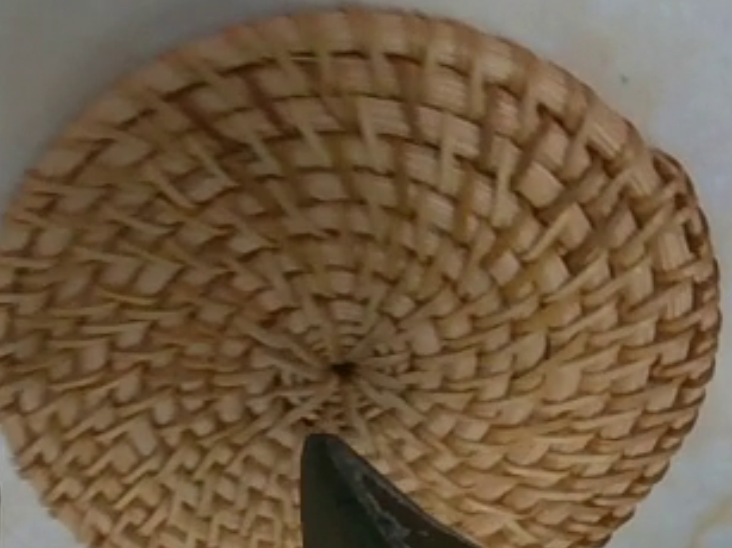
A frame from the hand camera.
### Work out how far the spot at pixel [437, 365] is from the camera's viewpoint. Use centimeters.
About 15.4cm.

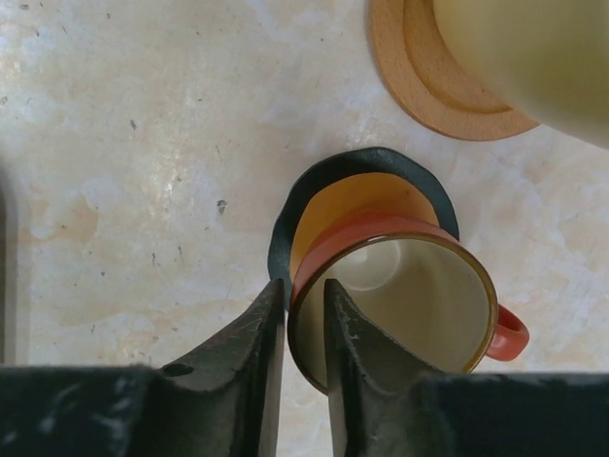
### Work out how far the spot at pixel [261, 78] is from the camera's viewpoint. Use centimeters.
About 15.3cm.

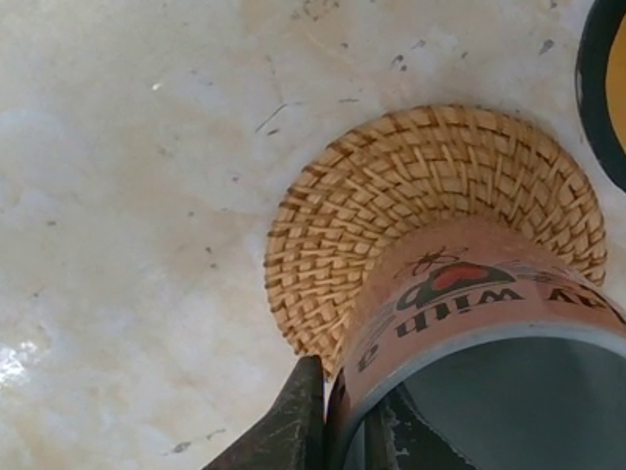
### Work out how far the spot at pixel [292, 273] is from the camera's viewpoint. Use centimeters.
About 21.6cm.

